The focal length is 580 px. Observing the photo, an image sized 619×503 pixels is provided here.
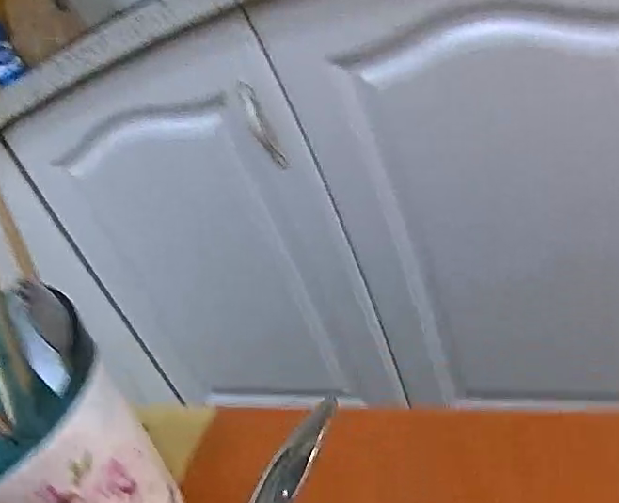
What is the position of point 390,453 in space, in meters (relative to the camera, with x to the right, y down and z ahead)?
(0.045, 0.105, 0.291)

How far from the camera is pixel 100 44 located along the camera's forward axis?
0.62 metres

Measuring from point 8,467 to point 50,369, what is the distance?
0.09 m

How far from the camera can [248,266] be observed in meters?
0.79

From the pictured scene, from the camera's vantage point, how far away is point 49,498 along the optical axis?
0.22 metres

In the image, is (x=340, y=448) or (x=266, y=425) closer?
(x=340, y=448)

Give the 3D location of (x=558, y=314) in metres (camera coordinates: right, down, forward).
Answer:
(0.298, 0.060, 0.649)

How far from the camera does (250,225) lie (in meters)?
0.74

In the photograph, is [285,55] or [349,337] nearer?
[285,55]

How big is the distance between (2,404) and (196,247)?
20.36 inches

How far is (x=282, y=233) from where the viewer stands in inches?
28.87

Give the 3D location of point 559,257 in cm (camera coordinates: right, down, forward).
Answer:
(27.8, -0.7, 60.8)

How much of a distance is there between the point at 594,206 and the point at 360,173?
0.26 metres

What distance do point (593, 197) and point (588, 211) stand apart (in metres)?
0.02

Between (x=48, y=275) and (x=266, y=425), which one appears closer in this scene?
(x=266, y=425)

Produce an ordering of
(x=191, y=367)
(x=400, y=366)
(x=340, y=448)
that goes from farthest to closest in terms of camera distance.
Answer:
(x=191, y=367) → (x=400, y=366) → (x=340, y=448)

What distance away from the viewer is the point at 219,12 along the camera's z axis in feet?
1.86

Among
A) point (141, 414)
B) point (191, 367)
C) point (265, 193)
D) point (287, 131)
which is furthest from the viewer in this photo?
point (191, 367)

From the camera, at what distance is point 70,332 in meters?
0.25

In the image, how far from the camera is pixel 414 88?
56.3 centimetres

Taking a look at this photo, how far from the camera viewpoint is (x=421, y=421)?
30.2cm

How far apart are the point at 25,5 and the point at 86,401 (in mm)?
1067

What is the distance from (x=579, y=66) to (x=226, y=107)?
1.244ft
